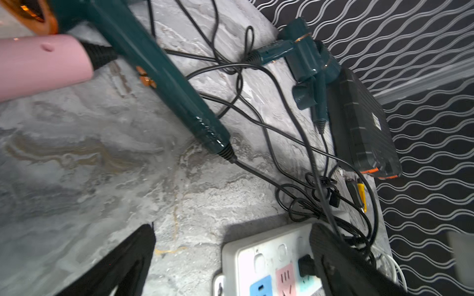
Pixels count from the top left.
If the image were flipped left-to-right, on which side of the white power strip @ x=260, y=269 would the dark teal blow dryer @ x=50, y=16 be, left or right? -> right
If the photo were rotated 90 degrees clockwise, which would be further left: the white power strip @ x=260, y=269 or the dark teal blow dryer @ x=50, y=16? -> the white power strip
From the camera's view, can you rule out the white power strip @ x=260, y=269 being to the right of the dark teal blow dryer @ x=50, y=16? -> no
